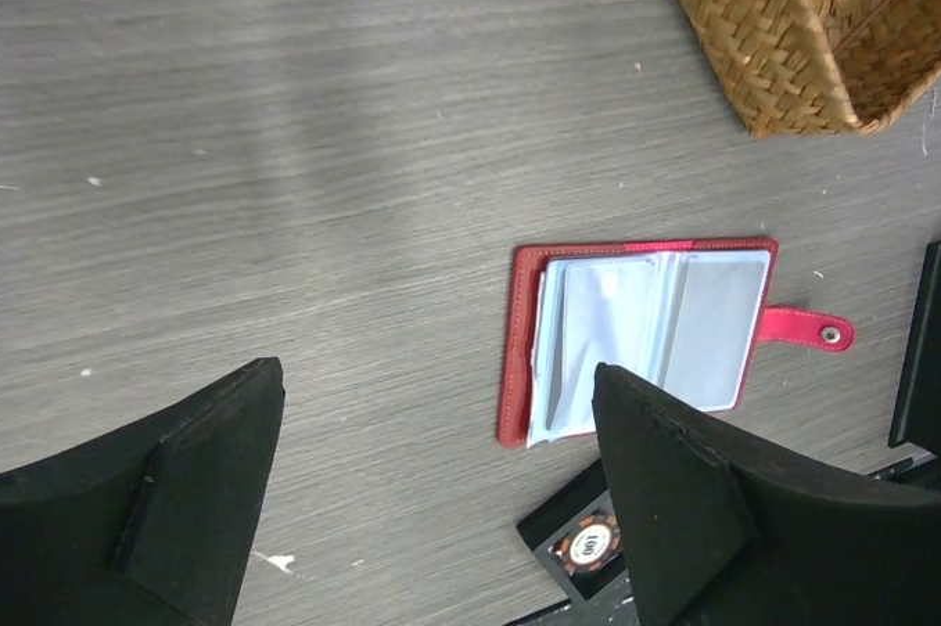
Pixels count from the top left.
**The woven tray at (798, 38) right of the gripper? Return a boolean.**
True

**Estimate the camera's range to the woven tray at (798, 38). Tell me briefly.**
Around 229mm.

